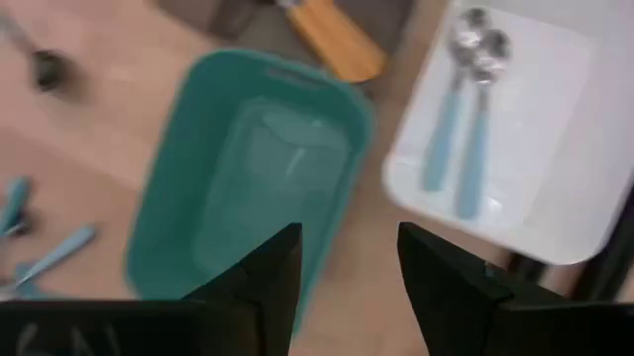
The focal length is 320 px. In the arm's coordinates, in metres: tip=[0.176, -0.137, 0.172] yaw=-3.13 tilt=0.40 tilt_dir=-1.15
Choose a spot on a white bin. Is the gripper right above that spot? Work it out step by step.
White bin: pixel (555, 148)
Going straight down, the gripper lands at: (363, 201)
Error right in the picture ≈ 0.159 m
Error up in the picture ≈ 0.047 m
Picture right, in the arm's axes = (cos(yaw), sin(yaw)) = (cos(-3.13), sin(-3.13)) = (-1.000, -0.012)
Picture up, in the arm's axes = (-sin(yaw), cos(yaw)) = (0.012, -1.000)
Move = error right × picture right + error up × picture up = 0.159 × (-1.000, -0.012) + 0.047 × (0.012, -1.000) = (-0.158, -0.049) m
New position = tip + move = (0.176, -0.137) + (-0.158, -0.049) = (0.018, -0.186) m
Distance to move = √((-0.158)² + (-0.049)²) = 0.165 m
Lined up (within 0.02 m)? 0.165 ≥ 0.02, so no
